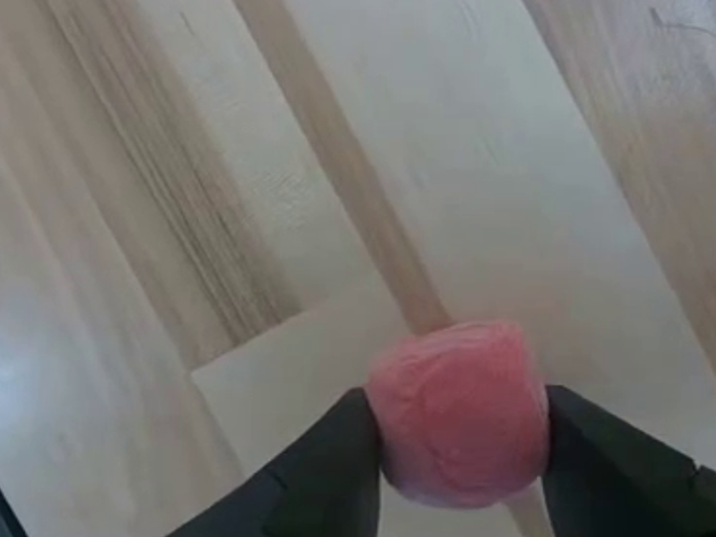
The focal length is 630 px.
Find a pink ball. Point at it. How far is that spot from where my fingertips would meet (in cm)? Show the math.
Where the fingertips would meet: pixel (461, 409), depth ≈ 10.9 cm
Pink ball: pixel (456, 388), depth ≈ 9.6 cm
Ahead = object depth - fingertip depth = 9.6 - 10.9 = -1.3 cm
Right of the fingertips ≈ -0.2 cm
Down from the fingertips ≈ -0.5 cm
Straight-line distance = sqrt(ahead^2 + right^2 + down^2) = sqrt((-1.3)^2 + (-0.2)^2 + (-0.5)^2) = 1.4 cm
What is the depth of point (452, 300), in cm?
11.7
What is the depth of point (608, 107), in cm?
10.6
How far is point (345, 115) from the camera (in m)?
0.118
